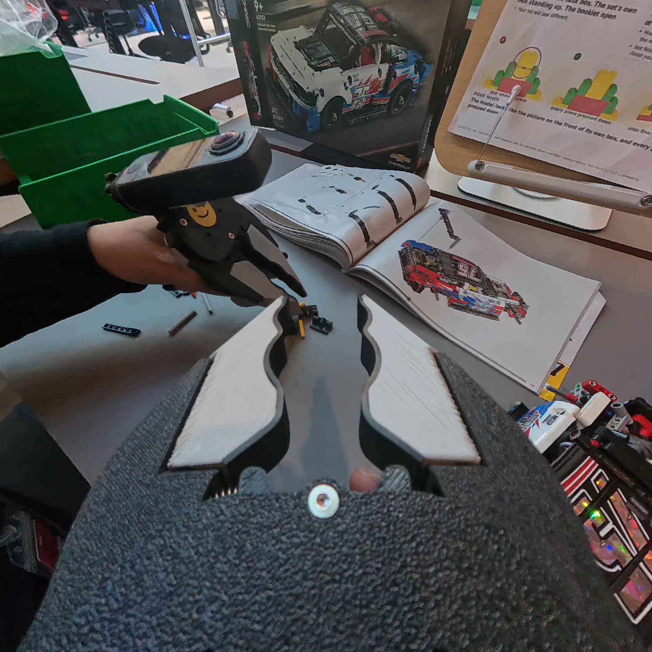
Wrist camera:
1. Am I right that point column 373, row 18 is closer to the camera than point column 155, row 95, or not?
Yes.
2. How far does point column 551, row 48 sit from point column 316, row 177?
Approximately 0.34 metres.
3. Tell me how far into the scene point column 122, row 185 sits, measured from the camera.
Approximately 0.19 metres.
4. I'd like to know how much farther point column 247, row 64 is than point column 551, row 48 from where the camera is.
Approximately 0.26 metres.
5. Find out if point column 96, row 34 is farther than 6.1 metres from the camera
No.
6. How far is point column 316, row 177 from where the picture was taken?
Approximately 0.51 metres.
